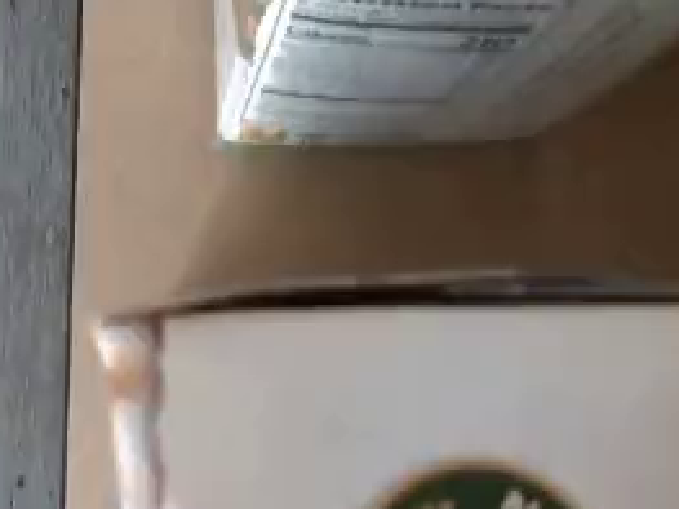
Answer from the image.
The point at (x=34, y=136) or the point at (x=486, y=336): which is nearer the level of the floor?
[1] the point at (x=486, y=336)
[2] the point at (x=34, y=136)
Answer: 2
